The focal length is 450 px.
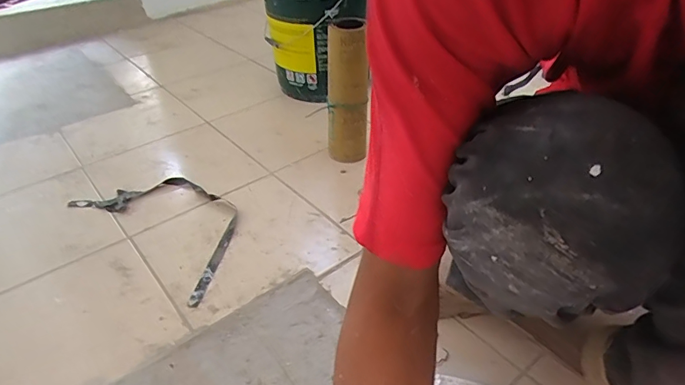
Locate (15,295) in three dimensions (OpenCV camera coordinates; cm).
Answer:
(-53.3, 16.8, 73.3)

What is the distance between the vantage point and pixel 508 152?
9.13 inches

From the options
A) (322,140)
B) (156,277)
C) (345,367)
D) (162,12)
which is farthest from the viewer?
(162,12)

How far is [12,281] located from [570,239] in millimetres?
851

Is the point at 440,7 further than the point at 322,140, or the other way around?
the point at 322,140

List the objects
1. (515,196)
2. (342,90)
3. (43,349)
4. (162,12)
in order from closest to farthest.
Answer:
(515,196) → (43,349) → (342,90) → (162,12)

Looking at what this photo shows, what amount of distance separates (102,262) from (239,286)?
0.843 ft

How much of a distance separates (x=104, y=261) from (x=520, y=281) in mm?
738

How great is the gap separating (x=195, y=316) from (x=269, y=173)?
386 millimetres

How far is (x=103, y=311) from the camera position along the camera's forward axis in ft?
2.245

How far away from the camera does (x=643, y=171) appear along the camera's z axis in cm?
20.4

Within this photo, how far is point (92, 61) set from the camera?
1580 millimetres

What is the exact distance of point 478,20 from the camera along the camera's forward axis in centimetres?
23.4

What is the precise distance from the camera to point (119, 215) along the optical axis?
34.30 inches

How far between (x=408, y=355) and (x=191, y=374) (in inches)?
14.74

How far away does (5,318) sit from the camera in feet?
2.282

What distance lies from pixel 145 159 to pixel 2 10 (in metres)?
1.264

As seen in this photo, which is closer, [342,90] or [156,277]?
[156,277]

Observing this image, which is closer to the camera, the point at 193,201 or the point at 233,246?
the point at 233,246

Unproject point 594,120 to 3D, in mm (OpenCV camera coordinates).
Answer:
(123, -35, 220)

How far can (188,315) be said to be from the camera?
66.6cm

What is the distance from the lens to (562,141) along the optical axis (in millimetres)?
217

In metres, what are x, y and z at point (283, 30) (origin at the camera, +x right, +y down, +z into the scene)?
(-0.150, -0.411, 1.141)
